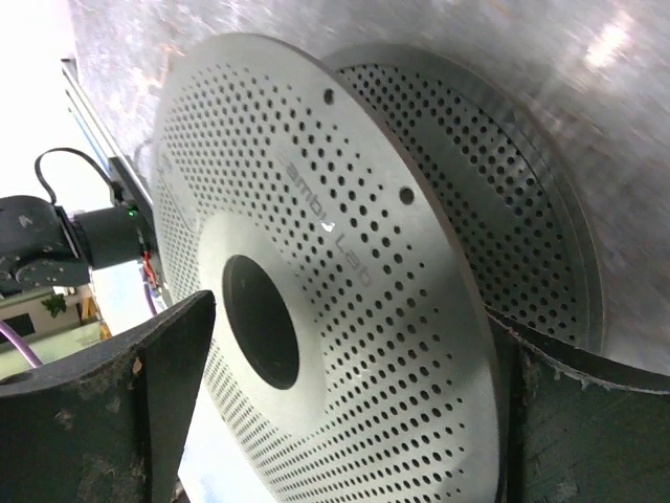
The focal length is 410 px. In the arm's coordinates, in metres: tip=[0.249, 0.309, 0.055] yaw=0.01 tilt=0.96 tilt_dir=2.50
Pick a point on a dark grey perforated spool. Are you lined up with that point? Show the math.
Dark grey perforated spool: at (494, 173)
Going straight down, the gripper lands at: (327, 302)
Offset right in the picture ~ 0.036 m
Offset up in the picture ~ 0.047 m
Picture right, in the arm's axes = (cos(yaw), sin(yaw)) = (cos(0.01), sin(0.01)) = (1.000, 0.010)
Picture up, in the arm's axes = (-sin(yaw), cos(yaw)) = (-0.010, 1.000)
Move = offset right * picture right + offset up * picture up = 0.036 * (1.000, 0.010) + 0.047 * (-0.010, 1.000) = (0.036, 0.047) m
Goal = tip + move = (0.249, 0.309) + (0.036, 0.047) = (0.285, 0.356) m
Distance to move = sqrt(0.036**2 + 0.047**2) = 0.059 m
Lined up (within 0.02 m)? 0.059 >= 0.02, so no
